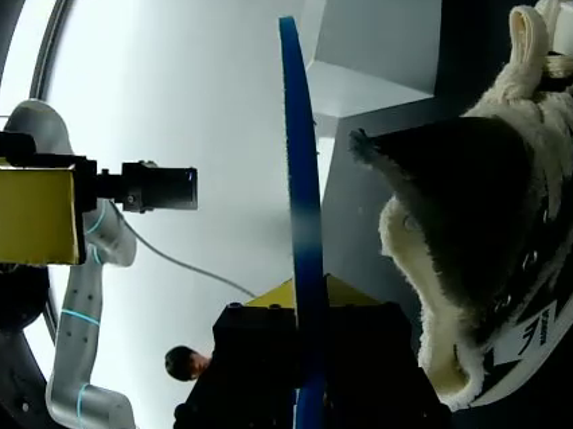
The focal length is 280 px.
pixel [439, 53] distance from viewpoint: 0.25 m.
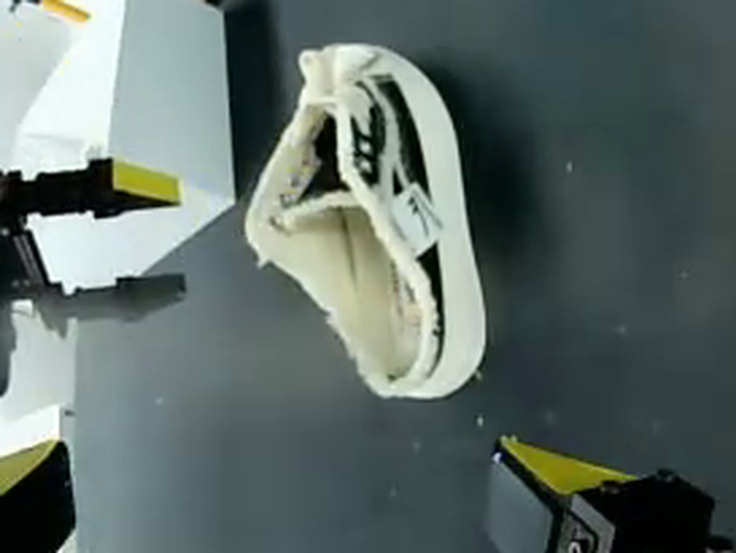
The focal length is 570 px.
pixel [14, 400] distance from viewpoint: 1.38 m.
